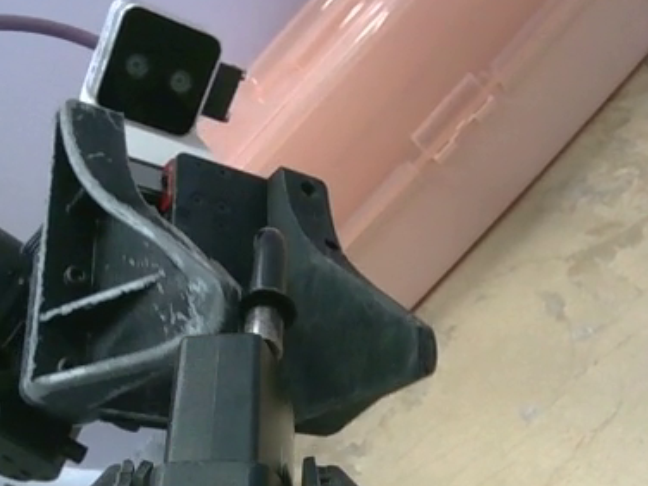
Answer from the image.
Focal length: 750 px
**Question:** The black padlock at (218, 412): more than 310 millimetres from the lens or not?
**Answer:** No.

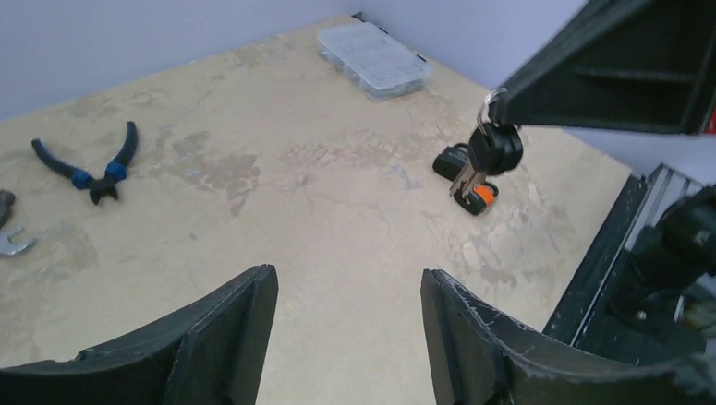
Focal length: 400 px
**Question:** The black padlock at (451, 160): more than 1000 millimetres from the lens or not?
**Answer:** No.

